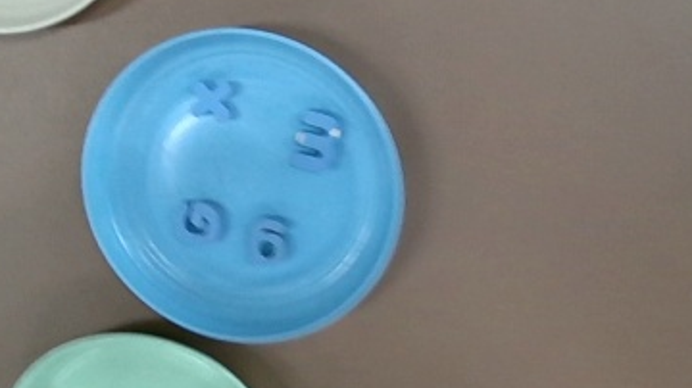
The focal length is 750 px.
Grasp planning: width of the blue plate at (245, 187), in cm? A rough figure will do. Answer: I'd say 20 cm.
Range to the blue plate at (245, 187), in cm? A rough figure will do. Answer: Close to 48 cm.
